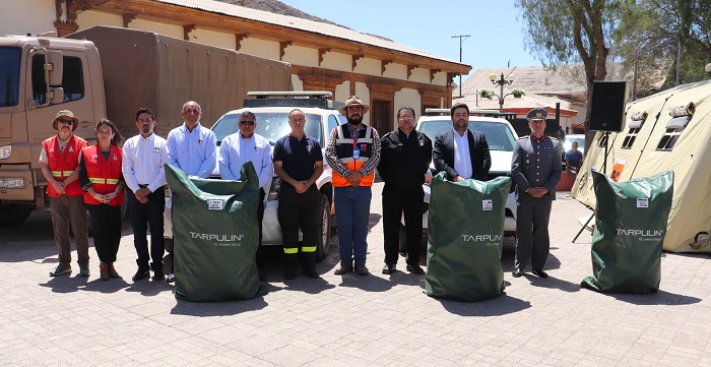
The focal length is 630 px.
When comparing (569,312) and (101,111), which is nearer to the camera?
(569,312)

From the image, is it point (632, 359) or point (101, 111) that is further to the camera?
point (101, 111)

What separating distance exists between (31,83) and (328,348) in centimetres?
623

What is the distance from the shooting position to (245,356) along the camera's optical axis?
4.54 meters

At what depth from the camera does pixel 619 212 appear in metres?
6.27

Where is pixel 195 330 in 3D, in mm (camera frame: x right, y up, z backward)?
(-1292, -1190, -5105)

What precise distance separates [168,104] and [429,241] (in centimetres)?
572

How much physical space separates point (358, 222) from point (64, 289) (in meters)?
3.14

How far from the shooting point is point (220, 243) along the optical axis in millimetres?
5789

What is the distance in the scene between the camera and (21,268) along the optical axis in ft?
24.2

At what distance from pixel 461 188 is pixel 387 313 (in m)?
1.37

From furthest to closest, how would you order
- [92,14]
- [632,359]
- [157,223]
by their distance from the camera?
[92,14], [157,223], [632,359]

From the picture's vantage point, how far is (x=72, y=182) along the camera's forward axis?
679cm

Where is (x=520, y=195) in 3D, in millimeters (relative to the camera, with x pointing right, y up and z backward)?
(1864, -138, -7137)

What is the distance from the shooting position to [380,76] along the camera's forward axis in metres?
23.7

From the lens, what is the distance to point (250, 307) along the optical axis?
19.1 ft

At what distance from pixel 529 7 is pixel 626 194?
17.7 m

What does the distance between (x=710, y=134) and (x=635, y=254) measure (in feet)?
11.7

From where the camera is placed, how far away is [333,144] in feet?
23.0

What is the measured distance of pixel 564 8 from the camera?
66.6ft

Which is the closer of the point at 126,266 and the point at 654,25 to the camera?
the point at 126,266

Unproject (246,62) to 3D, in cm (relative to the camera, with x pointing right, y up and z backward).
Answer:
(-219, 242, -1267)

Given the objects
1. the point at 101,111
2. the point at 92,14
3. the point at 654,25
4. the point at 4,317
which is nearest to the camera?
the point at 4,317
